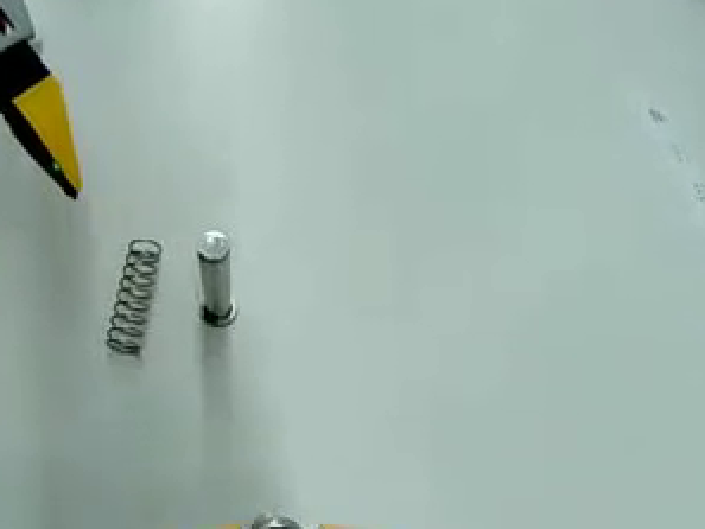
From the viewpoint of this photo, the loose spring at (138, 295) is 21cm away.
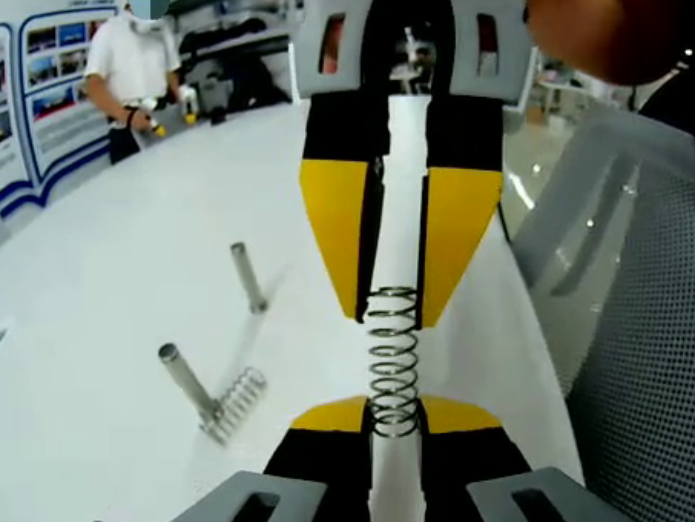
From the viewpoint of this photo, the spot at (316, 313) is 24cm away.
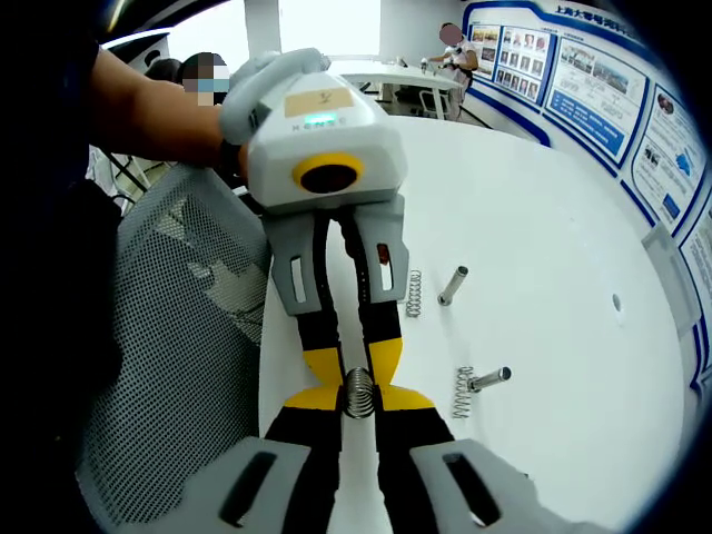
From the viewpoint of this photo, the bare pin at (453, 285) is 22cm away.
